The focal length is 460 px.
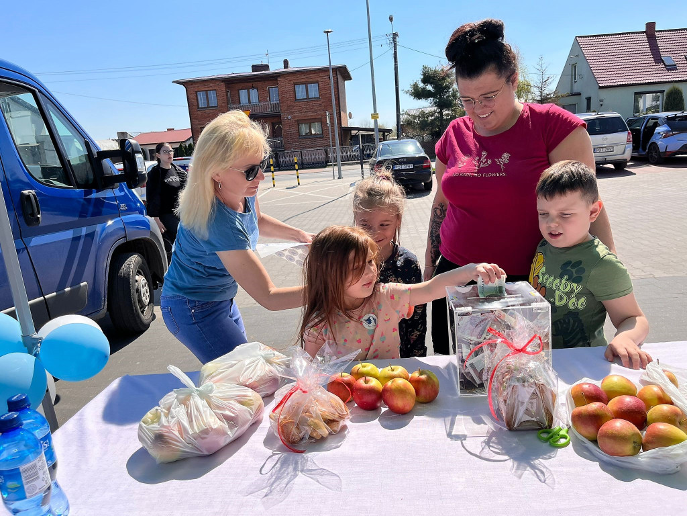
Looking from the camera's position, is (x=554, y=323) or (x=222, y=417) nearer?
(x=222, y=417)

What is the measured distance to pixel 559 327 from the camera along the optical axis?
204 cm

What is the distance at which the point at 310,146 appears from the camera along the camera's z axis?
1531 inches

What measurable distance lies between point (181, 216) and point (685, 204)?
34.9 ft

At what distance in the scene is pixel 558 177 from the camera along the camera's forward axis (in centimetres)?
187

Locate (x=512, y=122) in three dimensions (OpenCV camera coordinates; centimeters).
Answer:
(81, -65, 221)

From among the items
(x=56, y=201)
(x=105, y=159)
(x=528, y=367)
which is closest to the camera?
(x=528, y=367)

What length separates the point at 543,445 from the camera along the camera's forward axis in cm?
132

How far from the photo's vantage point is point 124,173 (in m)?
4.13

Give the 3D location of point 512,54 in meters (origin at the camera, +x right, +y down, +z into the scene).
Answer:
(0.76, -0.92, 2.09)

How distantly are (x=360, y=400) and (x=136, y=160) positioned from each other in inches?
133

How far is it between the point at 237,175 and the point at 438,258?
131 cm

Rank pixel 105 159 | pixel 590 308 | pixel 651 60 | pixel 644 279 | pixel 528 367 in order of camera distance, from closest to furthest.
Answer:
pixel 528 367 < pixel 590 308 < pixel 105 159 < pixel 644 279 < pixel 651 60

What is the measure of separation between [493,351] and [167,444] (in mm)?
1024

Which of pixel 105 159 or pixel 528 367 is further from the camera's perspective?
pixel 105 159

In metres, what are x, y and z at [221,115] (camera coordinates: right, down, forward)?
(-0.58, -0.67, 2.20)

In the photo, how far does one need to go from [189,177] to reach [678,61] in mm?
35268

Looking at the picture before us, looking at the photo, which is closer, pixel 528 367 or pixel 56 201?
pixel 528 367

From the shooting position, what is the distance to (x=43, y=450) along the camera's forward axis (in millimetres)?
1189

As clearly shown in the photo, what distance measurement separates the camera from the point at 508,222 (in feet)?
7.32

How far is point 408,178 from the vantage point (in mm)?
14094

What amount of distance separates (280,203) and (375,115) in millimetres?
10594

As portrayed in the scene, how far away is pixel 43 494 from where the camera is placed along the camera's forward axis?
3.74 ft
